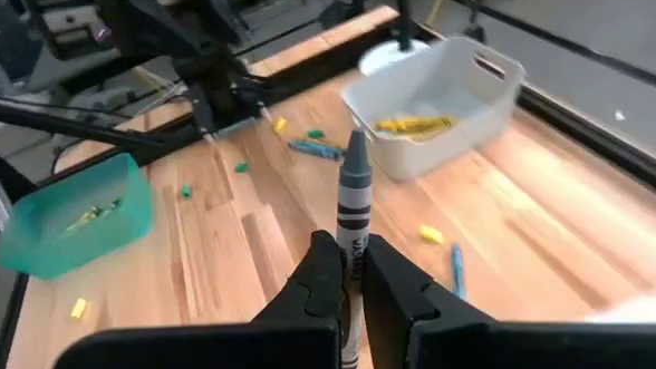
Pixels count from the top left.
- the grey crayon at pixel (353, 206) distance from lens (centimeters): 8.8
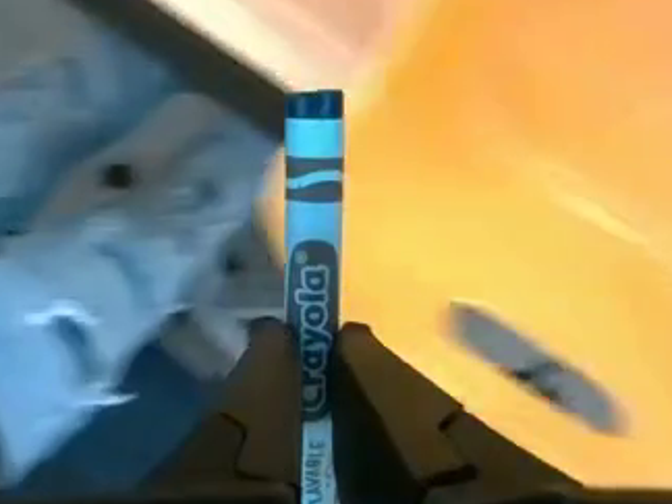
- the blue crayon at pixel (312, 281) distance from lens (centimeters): 9.8
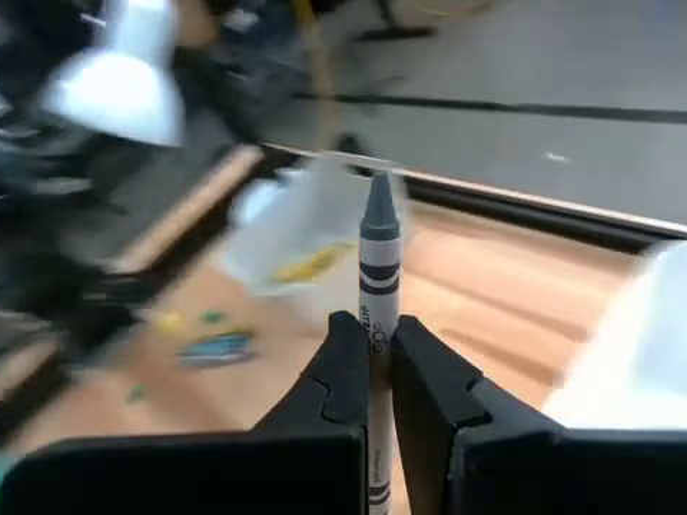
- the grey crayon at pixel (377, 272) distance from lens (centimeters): 9.1
